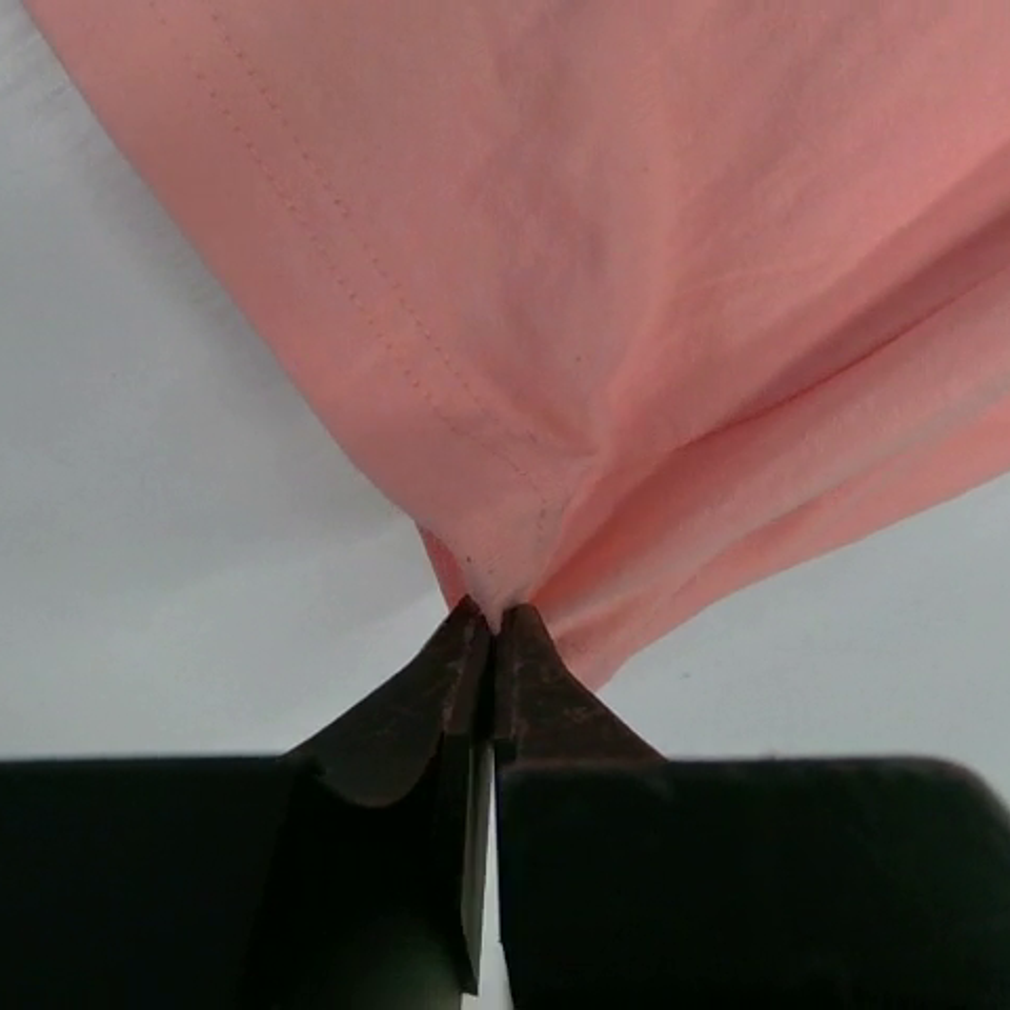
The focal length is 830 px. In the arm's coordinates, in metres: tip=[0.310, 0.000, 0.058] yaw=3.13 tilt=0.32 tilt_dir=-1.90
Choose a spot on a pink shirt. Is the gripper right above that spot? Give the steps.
Pink shirt: pixel (697, 295)
Going straight down, the gripper lands at: (486, 475)
Error right in the image ≈ 0.040 m
Error up in the image ≈ 0.045 m
Image right, in the arm's axes = (cos(yaw), sin(yaw)) = (cos(3.13), sin(3.13)) = (-1.000, 0.012)
Image up, in the arm's axes = (-sin(yaw), cos(yaw)) = (-0.012, -1.000)
Move = error right × image right + error up × image up = 0.040 × (-1.000, 0.012) + 0.045 × (-0.012, -1.000) = (-0.041, -0.045) m
New position = tip + move = (0.310, 0.000) + (-0.041, -0.045) = (0.269, -0.045) m
Distance to move = √((-0.041)² + (-0.045)²) = 0.061 m
Lined up (within 0.02 m)? 0.061 ≥ 0.02, so no
